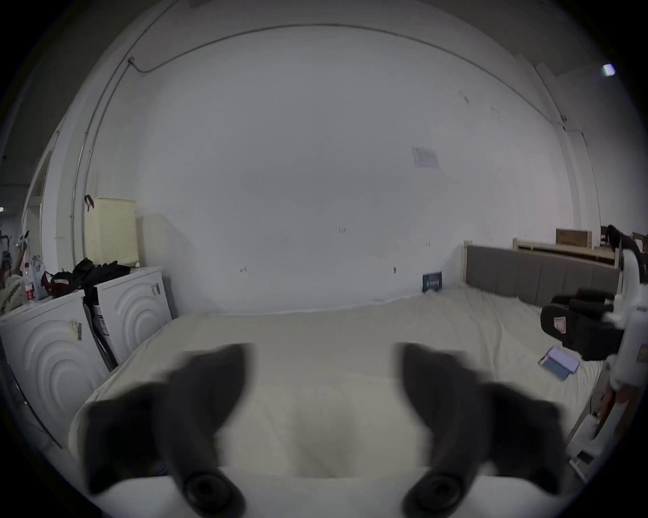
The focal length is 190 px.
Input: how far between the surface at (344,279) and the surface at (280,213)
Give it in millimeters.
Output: 569 mm
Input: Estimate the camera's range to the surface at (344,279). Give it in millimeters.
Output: 1208 mm
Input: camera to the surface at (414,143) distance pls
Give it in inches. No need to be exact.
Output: 44 in
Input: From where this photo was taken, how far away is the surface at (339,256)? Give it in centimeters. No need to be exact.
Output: 119 cm
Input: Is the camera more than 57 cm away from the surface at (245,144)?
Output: Yes
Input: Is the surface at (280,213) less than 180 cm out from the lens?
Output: Yes
